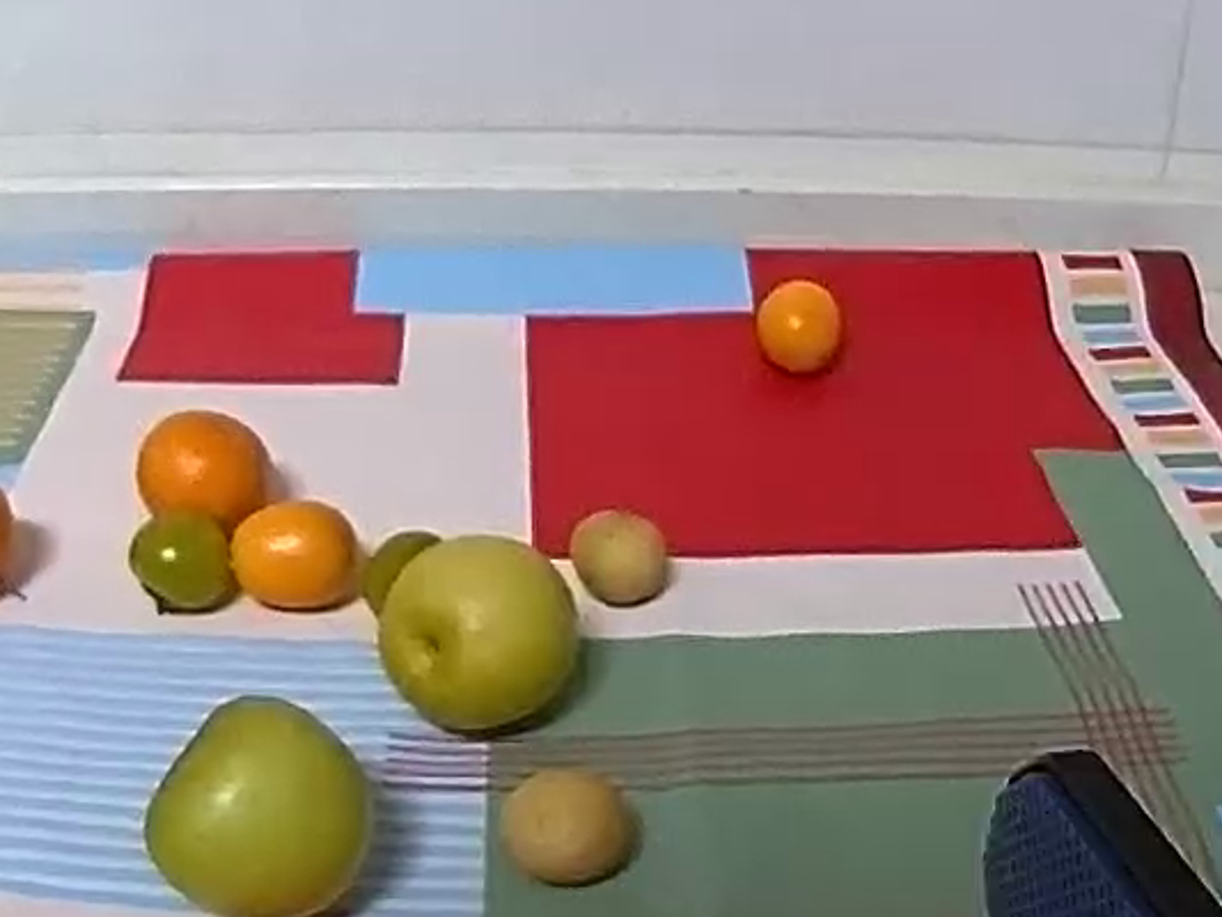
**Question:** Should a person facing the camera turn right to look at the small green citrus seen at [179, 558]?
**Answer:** Yes.

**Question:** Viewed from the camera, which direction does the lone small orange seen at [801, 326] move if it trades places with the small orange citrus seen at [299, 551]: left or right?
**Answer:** Left.

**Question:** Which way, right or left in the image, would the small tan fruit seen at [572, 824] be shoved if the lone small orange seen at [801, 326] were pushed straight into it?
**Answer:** Left.

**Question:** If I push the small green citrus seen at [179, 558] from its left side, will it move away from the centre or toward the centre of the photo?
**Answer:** Toward the centre.

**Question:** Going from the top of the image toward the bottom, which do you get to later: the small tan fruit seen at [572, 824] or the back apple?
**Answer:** The small tan fruit.

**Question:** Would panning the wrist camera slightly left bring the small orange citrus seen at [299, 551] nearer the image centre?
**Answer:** Yes.

